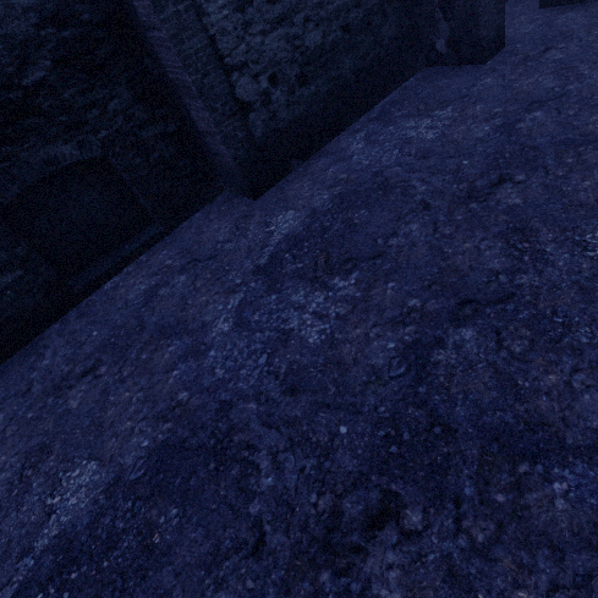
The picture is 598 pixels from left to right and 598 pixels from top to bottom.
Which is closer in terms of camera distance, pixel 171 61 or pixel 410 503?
pixel 410 503

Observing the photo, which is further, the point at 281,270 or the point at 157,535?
the point at 281,270

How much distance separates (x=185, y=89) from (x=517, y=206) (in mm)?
3968

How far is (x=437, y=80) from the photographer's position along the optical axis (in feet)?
19.9

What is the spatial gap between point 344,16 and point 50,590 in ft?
22.3

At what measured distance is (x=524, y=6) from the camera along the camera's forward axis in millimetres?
6905

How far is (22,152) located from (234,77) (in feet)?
8.13

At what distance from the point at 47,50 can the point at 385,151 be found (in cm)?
399

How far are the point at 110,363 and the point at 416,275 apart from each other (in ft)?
10.6

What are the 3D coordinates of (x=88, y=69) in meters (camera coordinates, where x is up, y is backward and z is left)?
(2.59, -4.37, 2.35)

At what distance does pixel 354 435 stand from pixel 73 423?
270 centimetres

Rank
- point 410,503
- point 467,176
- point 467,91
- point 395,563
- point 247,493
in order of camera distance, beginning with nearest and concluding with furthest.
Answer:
point 395,563 → point 410,503 → point 247,493 → point 467,176 → point 467,91

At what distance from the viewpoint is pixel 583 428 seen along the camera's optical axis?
2224 millimetres

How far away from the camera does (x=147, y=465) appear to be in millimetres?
3193

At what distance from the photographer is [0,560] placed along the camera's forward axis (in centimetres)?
312

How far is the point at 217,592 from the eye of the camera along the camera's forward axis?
2414 millimetres

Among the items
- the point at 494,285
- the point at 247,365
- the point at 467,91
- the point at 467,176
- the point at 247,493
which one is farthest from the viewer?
the point at 467,91

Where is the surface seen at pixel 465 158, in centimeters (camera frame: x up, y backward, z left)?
(164, -437, -194)

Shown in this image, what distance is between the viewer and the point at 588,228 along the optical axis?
10.2 ft

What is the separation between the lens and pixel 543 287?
9.53ft

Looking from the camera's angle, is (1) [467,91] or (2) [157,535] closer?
(2) [157,535]

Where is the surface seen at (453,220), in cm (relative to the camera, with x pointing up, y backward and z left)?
(78, -376, -153)

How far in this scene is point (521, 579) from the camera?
193 cm
